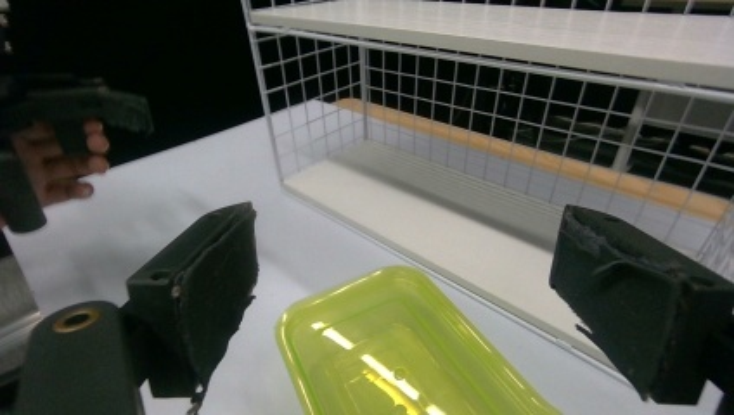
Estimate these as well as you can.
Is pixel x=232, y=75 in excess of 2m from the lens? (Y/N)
N.

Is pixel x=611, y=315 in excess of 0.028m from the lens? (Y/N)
Y.

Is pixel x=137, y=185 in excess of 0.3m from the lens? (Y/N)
Y.

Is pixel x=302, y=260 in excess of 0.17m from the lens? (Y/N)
Y.

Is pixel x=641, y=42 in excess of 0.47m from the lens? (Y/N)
N.

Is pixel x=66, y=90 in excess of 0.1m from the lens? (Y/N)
Y.

